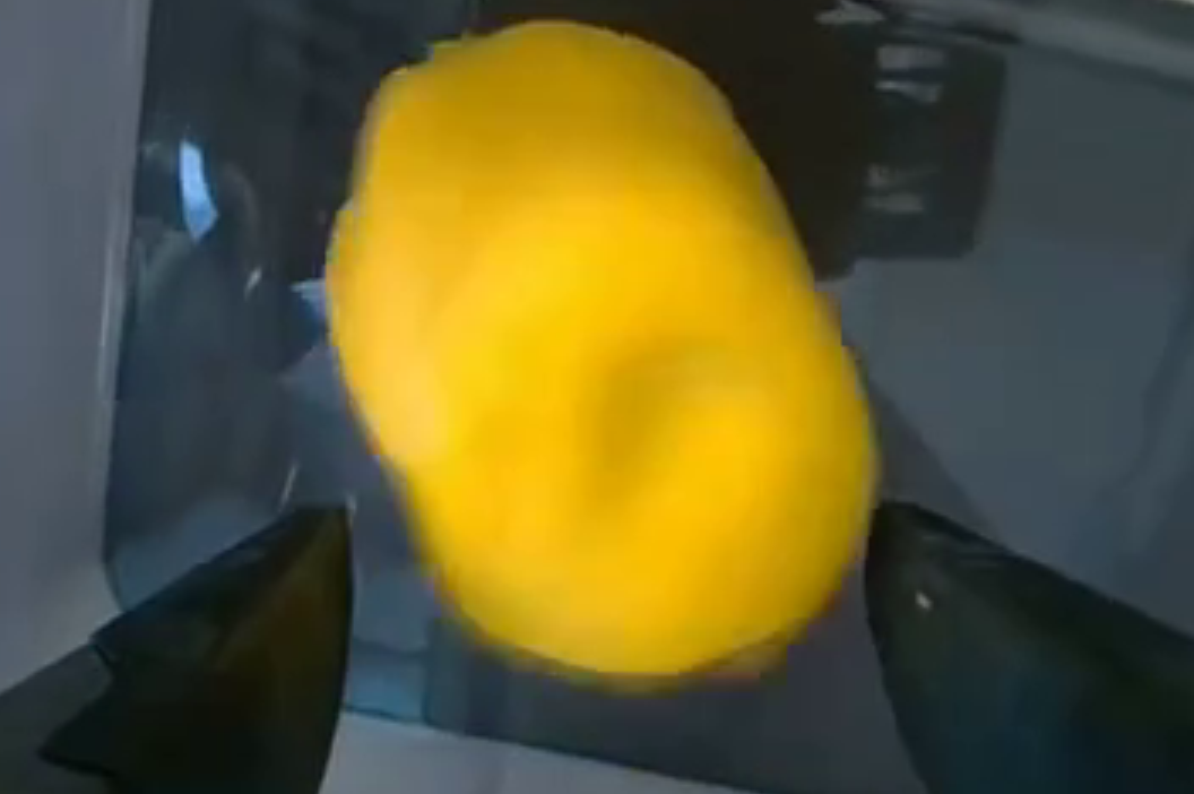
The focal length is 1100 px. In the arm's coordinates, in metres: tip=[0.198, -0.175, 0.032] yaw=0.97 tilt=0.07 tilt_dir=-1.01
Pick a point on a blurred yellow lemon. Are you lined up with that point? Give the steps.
Blurred yellow lemon: pixel (602, 344)
Spot straight below the gripper: (624, 560)
Gap right in the image ~ -0.003 m
Gap up in the image ~ 0.026 m
Image right, in the arm's axes = (cos(yaw), sin(yaw)) = (cos(0.97), sin(0.97)) = (0.565, 0.825)
Image up, in the arm's axes = (-sin(yaw), cos(yaw)) = (-0.825, 0.565)
Move = gap right * image right + gap up * image up = -0.003 * (0.565, 0.825) + 0.026 * (-0.825, 0.565) = (-0.023, 0.012) m
Goal = tip + move = (0.198, -0.175) + (-0.023, 0.012) = (0.175, -0.163) m
Distance to move = sqrt((-0.023)**2 + 0.012**2) = 0.026 m
Lined up (within 0.02 m)? 0.026 >= 0.02, so no
